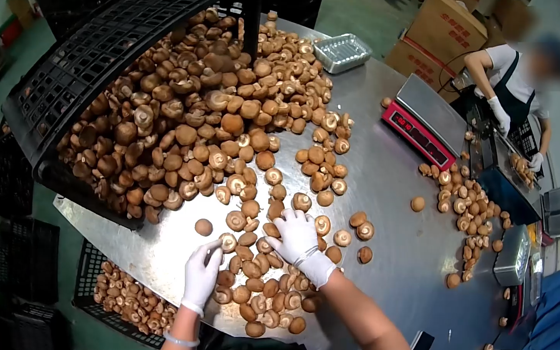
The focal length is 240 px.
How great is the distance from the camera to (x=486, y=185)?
2.330 feet

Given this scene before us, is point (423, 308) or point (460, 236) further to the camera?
point (460, 236)

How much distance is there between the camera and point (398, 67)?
6.123ft

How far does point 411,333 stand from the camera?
480 millimetres

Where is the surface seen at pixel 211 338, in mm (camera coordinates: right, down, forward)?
(-281, 668, 772)

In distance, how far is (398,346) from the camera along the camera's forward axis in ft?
0.88

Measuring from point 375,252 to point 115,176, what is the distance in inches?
26.09

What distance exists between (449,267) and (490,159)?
17.94 inches

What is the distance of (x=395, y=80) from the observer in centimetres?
89.8

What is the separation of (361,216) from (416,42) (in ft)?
6.09

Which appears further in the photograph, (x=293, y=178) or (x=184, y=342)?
(x=293, y=178)

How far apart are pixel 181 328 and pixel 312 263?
272 mm

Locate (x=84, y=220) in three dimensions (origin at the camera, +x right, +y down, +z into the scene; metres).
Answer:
(-0.544, 0.115, 0.483)

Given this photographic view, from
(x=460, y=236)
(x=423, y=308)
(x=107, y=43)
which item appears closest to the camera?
(x=107, y=43)

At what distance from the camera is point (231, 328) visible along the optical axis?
1.476ft

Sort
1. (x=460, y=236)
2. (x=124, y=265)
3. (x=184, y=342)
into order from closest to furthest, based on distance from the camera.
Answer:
(x=184, y=342)
(x=124, y=265)
(x=460, y=236)

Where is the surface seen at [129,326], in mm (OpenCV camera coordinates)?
(-601, 589, 654)

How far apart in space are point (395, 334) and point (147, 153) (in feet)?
1.99

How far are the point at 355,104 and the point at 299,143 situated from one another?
0.28 meters

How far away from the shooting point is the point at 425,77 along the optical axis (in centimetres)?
181.4

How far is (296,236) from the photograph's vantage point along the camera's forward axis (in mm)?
461

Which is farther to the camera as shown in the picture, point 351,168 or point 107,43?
point 351,168

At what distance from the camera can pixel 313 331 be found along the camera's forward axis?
46.6cm
